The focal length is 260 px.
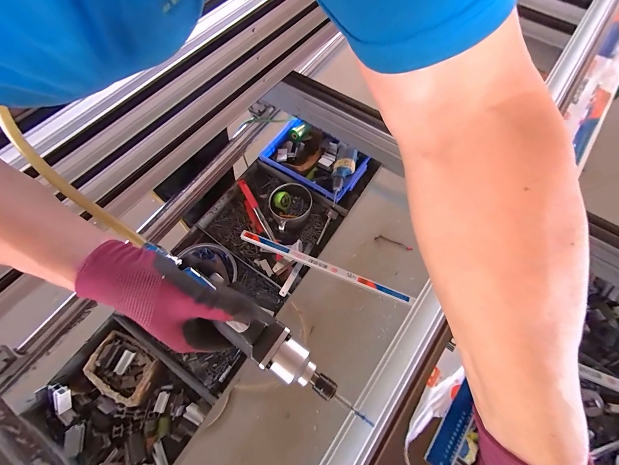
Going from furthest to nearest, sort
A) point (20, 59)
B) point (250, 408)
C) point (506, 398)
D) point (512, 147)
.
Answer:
point (250, 408), point (20, 59), point (506, 398), point (512, 147)

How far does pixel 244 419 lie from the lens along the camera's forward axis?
106.3 centimetres

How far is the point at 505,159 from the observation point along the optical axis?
0.493 ft

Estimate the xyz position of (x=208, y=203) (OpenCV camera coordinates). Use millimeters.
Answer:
(-380, -107, 995)

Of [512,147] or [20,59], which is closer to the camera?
[512,147]

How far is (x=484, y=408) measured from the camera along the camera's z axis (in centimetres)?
19.3

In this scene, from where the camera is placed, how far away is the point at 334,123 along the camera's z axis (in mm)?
772

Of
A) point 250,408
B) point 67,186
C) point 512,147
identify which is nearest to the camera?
point 512,147

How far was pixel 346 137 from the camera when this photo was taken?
2.559 ft

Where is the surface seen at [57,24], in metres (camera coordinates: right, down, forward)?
(-0.173, -0.143, 0.182)

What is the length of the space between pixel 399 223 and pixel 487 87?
55.90 inches

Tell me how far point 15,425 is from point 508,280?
0.85 meters

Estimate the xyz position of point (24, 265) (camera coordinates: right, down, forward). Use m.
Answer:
(-0.267, 0.031, 0.248)

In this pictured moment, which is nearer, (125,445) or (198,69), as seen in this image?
(198,69)

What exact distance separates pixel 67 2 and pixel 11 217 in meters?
0.20

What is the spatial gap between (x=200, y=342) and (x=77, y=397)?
0.73 metres

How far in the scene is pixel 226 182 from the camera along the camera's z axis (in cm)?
106.6

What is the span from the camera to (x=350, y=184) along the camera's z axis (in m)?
0.91

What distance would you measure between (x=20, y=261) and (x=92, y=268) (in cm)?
7.0

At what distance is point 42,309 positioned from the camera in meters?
1.27

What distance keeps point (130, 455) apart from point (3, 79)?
0.86 metres

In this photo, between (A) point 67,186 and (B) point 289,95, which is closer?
(A) point 67,186

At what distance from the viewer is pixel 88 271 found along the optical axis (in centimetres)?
24.1
